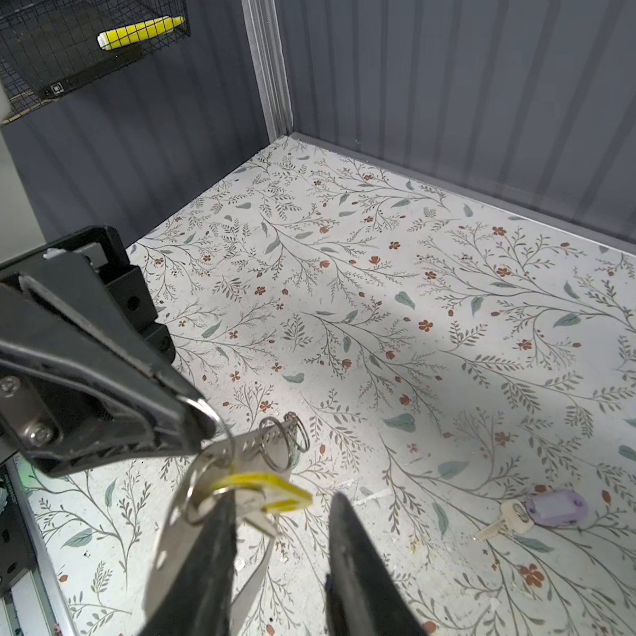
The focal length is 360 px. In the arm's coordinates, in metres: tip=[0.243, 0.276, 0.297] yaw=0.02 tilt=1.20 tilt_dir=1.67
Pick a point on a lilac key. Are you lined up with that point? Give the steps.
Lilac key: at (553, 510)
Spot straight below the gripper: (344, 611)
Offset right in the picture ≈ 0.188 m
Offset up in the picture ≈ 0.064 m
Picture right, in the arm's axes = (cos(yaw), sin(yaw)) = (cos(0.02), sin(0.02)) = (1.000, 0.020)
Picture up, in the arm's axes = (-sin(yaw), cos(yaw)) = (-0.020, 1.000)
Move = offset right × picture right + offset up × picture up = 0.188 × (1.000, 0.020) + 0.064 × (-0.020, 1.000) = (0.187, 0.068) m
Goal = tip + move = (0.243, 0.276) + (0.187, 0.068) = (0.430, 0.344) m
Length of the move = √(0.187² + 0.068²) = 0.199 m
Lined up (within 0.02 m)? 0.199 ≥ 0.02, so no
